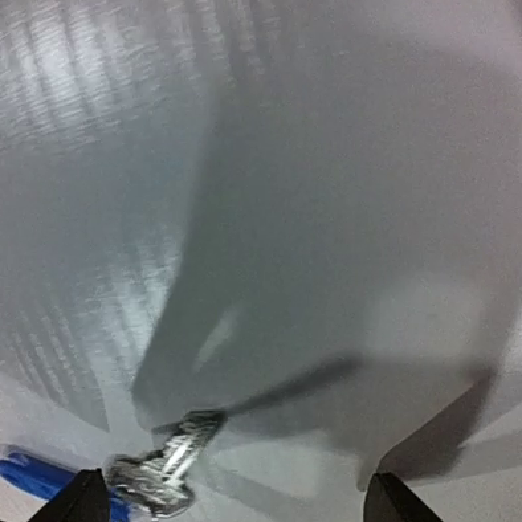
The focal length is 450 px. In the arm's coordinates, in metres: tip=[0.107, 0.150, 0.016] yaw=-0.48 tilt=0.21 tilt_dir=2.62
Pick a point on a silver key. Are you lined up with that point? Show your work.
Silver key: at (150, 480)
Where the gripper would land: (247, 463)
Offset right in the picture ≈ -0.026 m
Offset up in the picture ≈ -0.013 m
Picture right, in the arm's axes = (cos(yaw), sin(yaw)) = (cos(-0.48), sin(-0.48)) = (0.887, -0.462)
Picture up, in the arm's axes = (-sin(yaw), cos(yaw)) = (0.462, 0.887)
Move = offset right · picture right + offset up · picture up = -0.026 · (0.887, -0.462) + (-0.013) · (0.462, 0.887) = (-0.029, 0.000) m
Target = tip + move = (0.107, 0.150) + (-0.029, 0.000) = (0.078, 0.150) m
Length of the move = √((-0.029)² + 0.000²) = 0.029 m
Lined up (within 0.02 m)? 0.029 ≥ 0.02, so no
